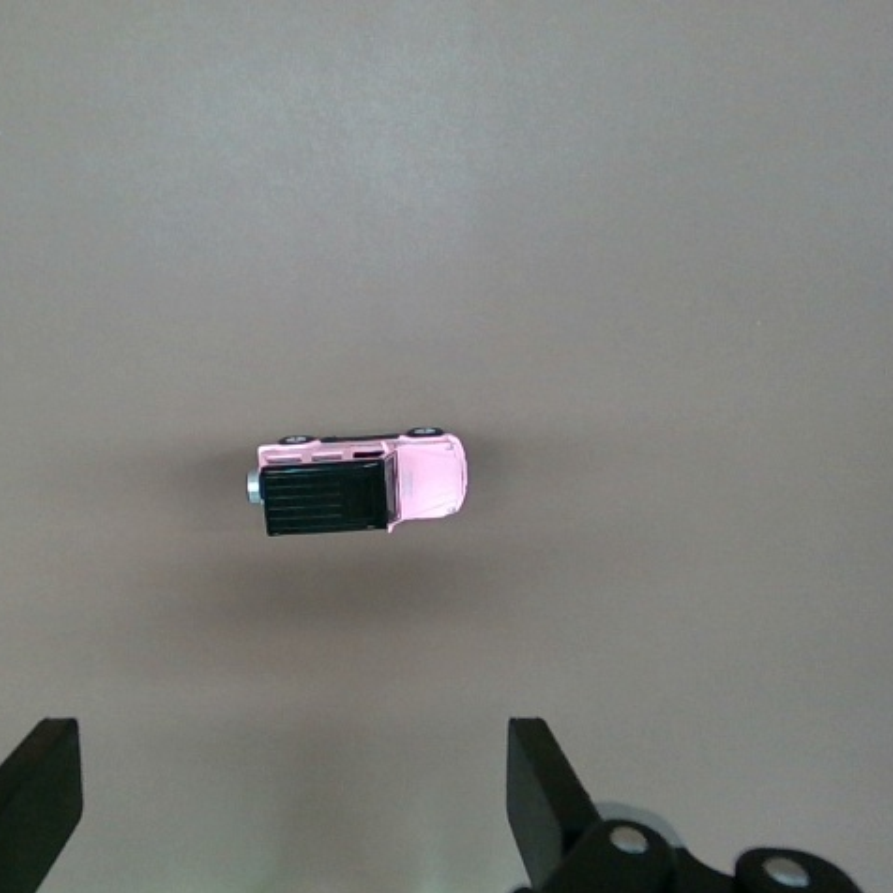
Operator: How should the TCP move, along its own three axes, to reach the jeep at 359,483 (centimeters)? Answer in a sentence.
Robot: The TCP reaches the jeep at 359,483 after a tool-frame translation of 2.0 centimeters right, 2.7 centimeters up and 24.8 centimeters forward.
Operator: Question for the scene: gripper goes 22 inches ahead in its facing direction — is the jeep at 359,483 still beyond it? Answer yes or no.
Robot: No.
